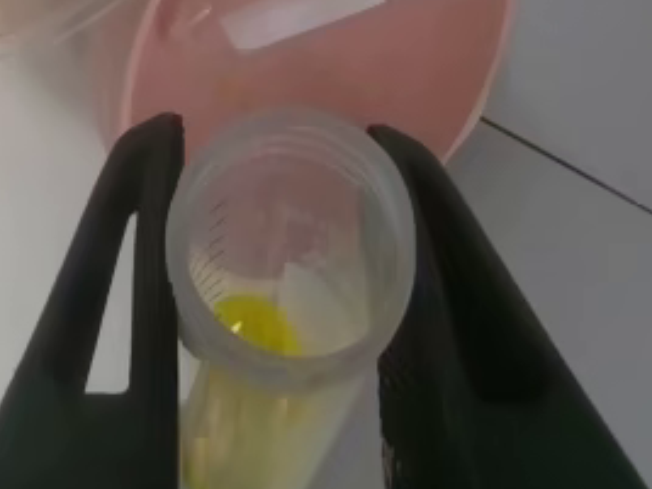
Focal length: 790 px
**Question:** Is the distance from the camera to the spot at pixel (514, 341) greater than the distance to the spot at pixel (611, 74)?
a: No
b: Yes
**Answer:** a

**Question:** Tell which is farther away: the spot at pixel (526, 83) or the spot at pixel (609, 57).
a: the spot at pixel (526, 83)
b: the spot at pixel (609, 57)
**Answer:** a

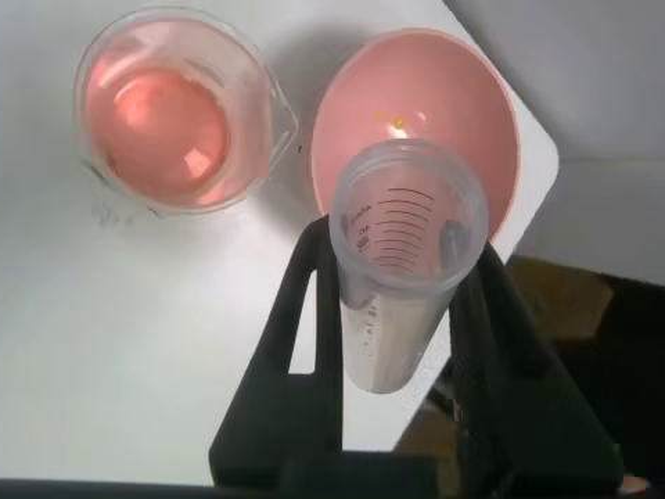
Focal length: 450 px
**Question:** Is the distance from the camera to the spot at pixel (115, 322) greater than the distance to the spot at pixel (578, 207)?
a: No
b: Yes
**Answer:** a

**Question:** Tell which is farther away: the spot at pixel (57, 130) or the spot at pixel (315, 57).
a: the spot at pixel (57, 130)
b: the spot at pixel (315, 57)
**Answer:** b

